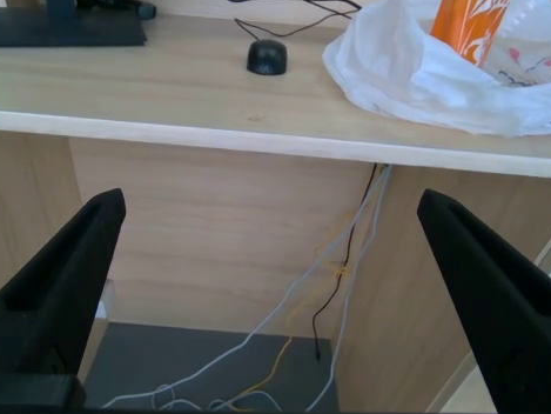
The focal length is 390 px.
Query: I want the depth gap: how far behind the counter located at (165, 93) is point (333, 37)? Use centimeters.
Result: 24.4 centimetres.
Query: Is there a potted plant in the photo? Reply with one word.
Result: No
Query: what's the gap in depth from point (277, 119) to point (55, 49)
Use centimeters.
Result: 9.7 centimetres.
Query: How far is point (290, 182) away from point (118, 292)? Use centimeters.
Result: 64.0 centimetres.
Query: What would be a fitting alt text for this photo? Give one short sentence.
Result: A gripper faces a pale wooden desk with items on top and loose cables hanging underneath.
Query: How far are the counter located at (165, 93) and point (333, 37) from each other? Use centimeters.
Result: 35.6 centimetres.
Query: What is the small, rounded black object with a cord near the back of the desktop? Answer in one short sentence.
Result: It is a wired computer mouse.
